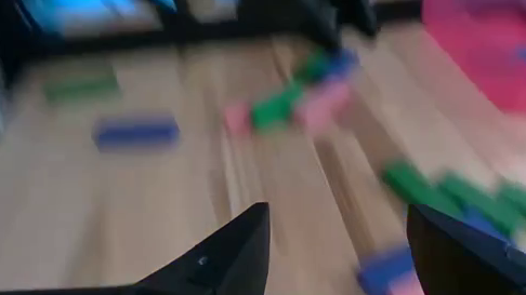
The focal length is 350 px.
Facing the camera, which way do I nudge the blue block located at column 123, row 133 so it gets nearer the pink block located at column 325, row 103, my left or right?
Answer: left
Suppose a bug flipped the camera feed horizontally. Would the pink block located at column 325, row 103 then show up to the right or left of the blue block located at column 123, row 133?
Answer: left
